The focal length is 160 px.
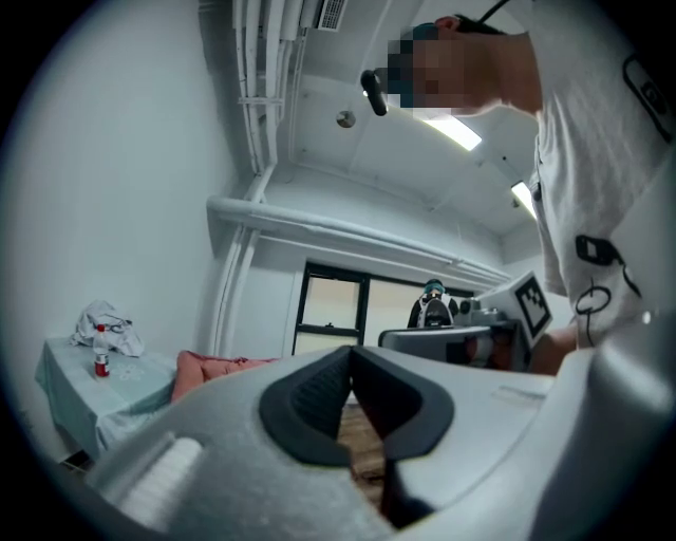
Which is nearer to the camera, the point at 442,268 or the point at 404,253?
the point at 404,253

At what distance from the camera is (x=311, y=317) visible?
6.878ft

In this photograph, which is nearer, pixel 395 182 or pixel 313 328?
pixel 313 328

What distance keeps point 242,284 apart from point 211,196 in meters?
0.995

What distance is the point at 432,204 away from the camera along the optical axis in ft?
8.161

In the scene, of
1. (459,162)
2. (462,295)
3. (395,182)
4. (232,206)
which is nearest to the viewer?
(232,206)

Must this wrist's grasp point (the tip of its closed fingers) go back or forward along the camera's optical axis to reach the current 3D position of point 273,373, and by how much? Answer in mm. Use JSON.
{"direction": "back", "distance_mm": 42}

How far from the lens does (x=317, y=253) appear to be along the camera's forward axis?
2.011 m

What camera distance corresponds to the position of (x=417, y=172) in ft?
6.863

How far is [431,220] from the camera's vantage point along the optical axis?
2.462m

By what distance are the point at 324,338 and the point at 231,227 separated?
1.919m

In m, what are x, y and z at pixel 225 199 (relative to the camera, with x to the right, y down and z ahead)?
(-1.166, -0.704, 1.314)

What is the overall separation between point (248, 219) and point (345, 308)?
5.548 ft

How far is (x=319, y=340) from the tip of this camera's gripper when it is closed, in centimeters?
213.9

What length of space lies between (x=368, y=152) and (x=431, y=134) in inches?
34.55

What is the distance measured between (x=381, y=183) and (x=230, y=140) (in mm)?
2149

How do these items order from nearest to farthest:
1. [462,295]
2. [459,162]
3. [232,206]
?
[232,206], [459,162], [462,295]

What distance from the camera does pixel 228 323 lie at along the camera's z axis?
1.352m

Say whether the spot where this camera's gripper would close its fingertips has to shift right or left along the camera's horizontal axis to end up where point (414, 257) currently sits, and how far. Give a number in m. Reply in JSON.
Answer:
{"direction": "right", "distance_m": 0.953}

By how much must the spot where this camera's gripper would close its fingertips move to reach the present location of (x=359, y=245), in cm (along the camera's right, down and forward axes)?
(20.2, -33.1, 173.9)

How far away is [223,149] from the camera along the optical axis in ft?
3.945

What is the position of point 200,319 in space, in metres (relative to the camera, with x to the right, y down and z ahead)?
(-1.619, 0.578, 1.421)

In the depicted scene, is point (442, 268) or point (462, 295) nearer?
point (442, 268)

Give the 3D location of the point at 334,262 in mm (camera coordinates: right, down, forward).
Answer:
(-101, -90, 2150)

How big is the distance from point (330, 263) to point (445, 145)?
7.463 feet

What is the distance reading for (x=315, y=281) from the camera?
2220 millimetres

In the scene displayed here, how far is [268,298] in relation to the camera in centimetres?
172.9
